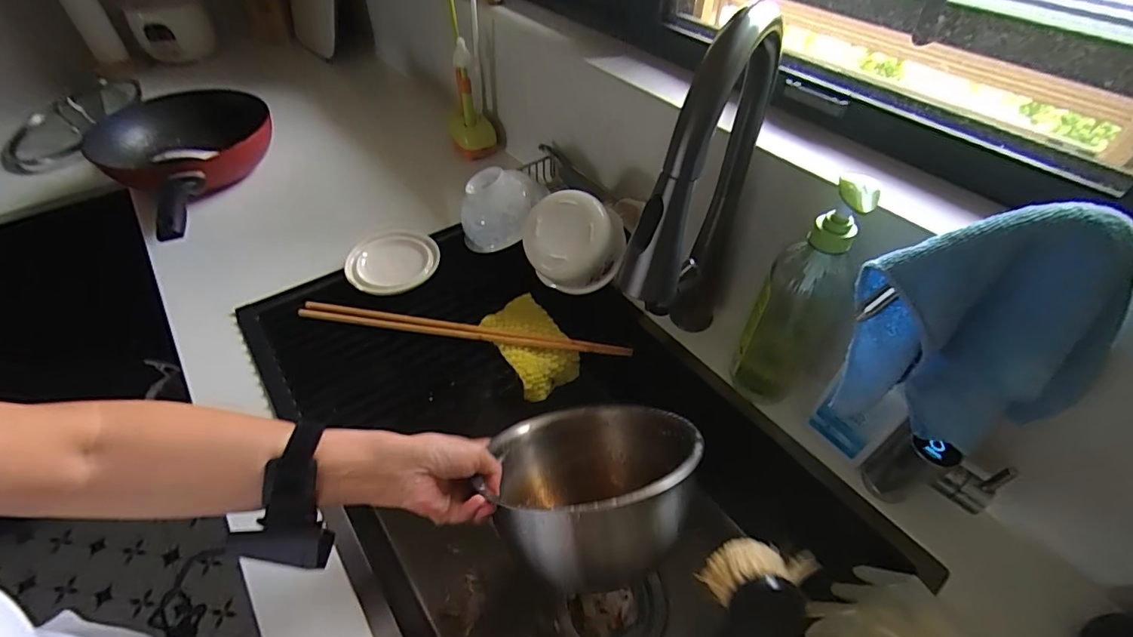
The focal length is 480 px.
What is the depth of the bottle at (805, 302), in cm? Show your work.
Endpoints: (866, 176), (759, 403)
Real span ≈ 25.6 cm
Apparent span = √((866 − 759)² + (403 − 176)²) = 251 px
Distance = focal length × real span ÷ apparent span = 480 × 25.6 ÷ 251 = 49.0 cm
